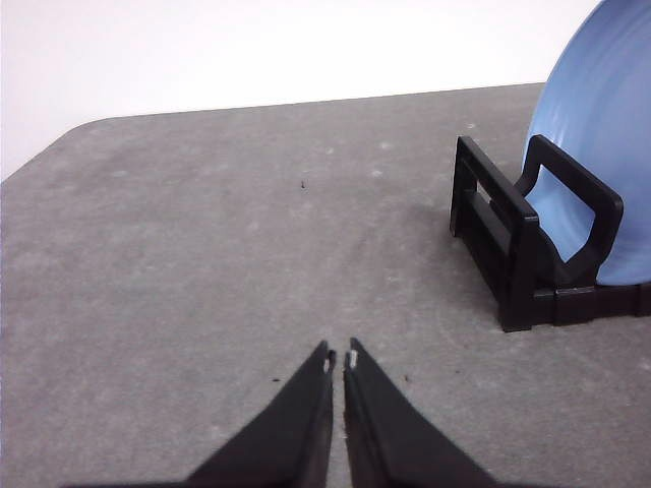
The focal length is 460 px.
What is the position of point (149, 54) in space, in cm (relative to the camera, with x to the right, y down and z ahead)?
(-26.8, -26.8, 65.9)

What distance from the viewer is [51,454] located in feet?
0.763

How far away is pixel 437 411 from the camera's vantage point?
236mm

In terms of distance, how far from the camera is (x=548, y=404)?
0.771 ft

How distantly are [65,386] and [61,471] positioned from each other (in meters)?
0.058

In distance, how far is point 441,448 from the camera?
0.249 feet

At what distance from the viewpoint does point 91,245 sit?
1.312 feet

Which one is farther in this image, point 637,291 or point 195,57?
point 195,57

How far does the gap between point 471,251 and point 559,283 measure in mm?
80

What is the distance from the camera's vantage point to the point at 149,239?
0.401 meters

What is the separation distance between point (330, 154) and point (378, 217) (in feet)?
0.512

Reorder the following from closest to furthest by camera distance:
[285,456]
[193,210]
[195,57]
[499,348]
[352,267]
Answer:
[285,456], [499,348], [352,267], [193,210], [195,57]

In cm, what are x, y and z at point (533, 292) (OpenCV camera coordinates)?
(11.3, 2.8, 26.9)

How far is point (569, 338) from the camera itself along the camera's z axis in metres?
0.271

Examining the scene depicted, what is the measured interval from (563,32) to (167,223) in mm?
598

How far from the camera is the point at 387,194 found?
0.436 meters

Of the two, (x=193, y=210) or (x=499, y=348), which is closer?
(x=499, y=348)

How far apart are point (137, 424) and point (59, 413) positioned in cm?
4.9

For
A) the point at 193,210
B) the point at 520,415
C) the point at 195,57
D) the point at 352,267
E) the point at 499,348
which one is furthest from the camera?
the point at 195,57

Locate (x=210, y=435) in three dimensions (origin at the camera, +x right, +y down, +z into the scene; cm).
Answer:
(-6.5, 9.8, 23.5)

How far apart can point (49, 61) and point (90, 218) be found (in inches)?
14.37

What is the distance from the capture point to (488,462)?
0.697ft
